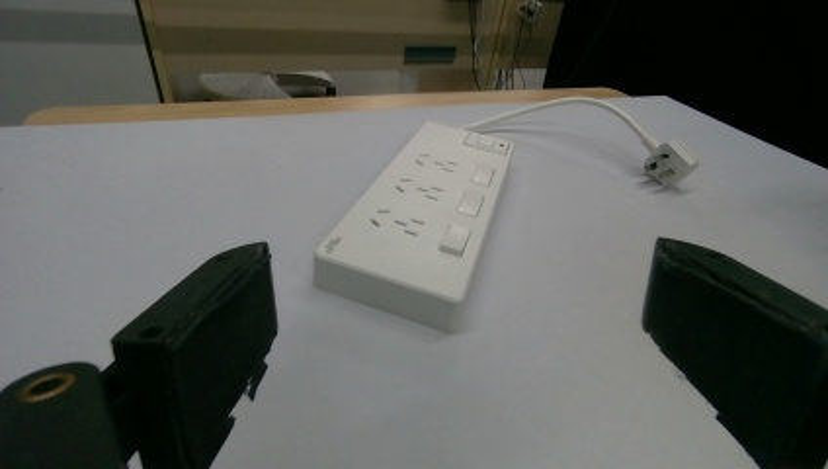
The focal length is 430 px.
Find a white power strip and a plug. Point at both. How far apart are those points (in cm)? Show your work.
White power strip: at (395, 258), depth ≈ 23.6 cm
Plug: at (670, 163), depth ≈ 38.9 cm
Offset across the image ≈ 26.0 cm
Depth offset = 38.9 - 23.6 = 15.3 cm
Distance = sqrt(offset across the image^2 + depth offset^2) = sqrt(26.0^2 + 15.3^2) = 30.2 cm
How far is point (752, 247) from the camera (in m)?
0.338
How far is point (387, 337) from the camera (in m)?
0.224
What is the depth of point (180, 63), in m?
1.253
